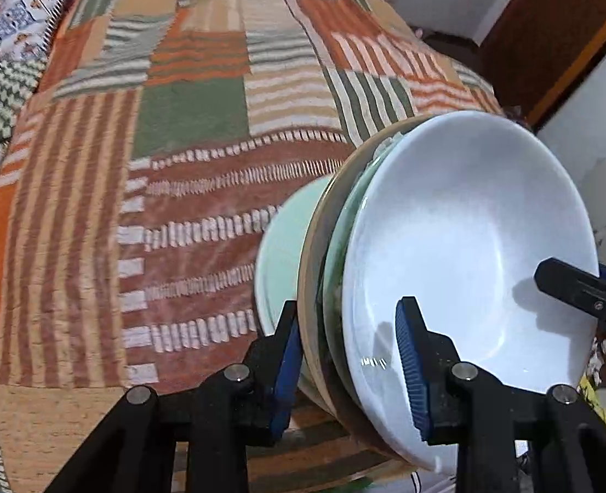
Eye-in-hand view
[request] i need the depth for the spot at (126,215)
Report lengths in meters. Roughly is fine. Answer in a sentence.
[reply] The camera is separated from the spot at (126,215) by 0.23 meters.
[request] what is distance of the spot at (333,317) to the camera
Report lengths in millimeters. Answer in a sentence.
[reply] From the viewpoint of this photo, the spot at (333,317) is 104 millimeters away.
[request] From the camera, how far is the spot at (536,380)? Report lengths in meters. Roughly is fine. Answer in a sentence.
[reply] The distance from the camera to the spot at (536,380) is 0.13 meters.
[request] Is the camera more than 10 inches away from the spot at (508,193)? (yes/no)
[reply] No.
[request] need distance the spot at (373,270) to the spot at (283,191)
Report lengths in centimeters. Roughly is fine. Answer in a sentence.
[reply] The direct distance between the spot at (373,270) and the spot at (283,191) works out to 13 centimeters.
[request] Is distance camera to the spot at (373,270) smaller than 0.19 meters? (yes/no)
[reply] Yes.
